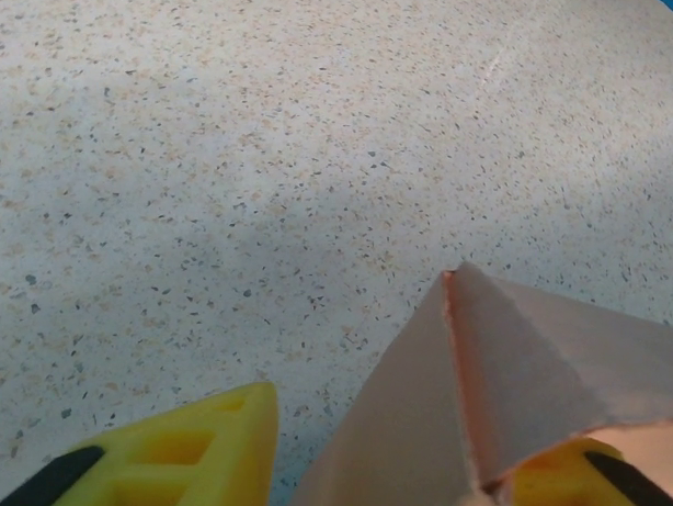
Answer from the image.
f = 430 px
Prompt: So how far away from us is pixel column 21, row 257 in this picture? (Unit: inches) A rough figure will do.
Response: 6in

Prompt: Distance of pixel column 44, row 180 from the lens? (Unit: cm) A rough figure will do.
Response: 18cm

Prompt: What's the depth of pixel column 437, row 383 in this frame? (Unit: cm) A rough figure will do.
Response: 7cm

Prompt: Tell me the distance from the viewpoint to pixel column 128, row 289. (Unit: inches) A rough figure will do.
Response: 7in

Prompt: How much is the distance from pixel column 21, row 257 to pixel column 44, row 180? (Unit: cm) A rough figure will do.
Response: 4cm

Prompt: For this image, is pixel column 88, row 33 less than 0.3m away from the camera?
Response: yes

